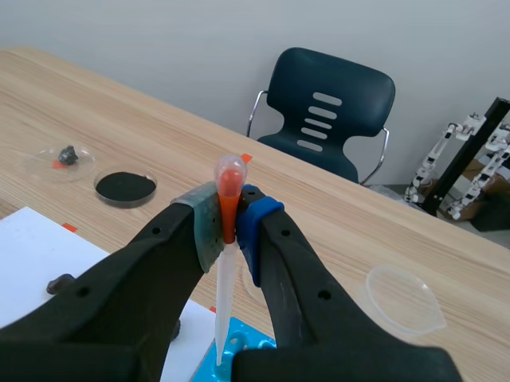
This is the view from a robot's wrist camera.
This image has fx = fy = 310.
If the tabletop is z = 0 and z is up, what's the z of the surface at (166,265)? Roughly 26.7 cm.
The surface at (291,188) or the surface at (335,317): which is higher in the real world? The surface at (335,317).
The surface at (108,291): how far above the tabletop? Roughly 27.7 cm.
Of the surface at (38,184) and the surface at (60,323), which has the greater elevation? The surface at (60,323).
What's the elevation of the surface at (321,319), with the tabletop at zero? Roughly 28.5 cm.
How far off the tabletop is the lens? Roughly 33.6 cm.
